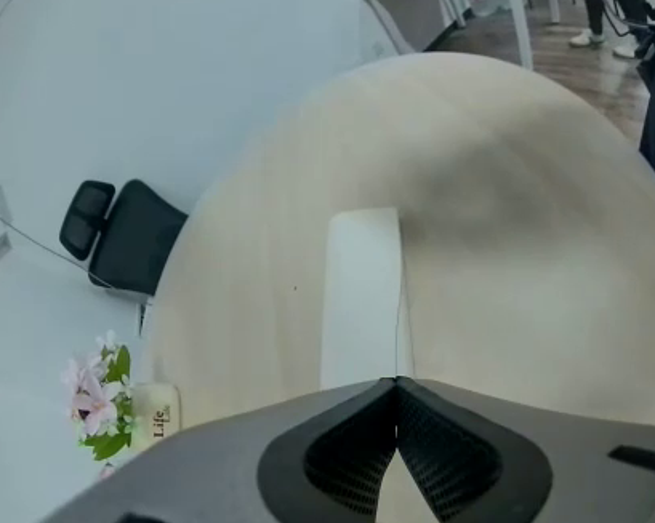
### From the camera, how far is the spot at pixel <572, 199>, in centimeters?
Close to 10 centimeters.

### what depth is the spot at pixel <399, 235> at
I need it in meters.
Maybe 0.17 meters.

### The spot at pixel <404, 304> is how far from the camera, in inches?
The spot at pixel <404, 304> sits about 6 inches away.

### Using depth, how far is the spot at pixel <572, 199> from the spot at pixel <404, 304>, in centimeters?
Estimated: 14 centimeters.

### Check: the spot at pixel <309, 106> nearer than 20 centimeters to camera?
No

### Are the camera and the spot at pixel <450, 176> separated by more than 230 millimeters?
No

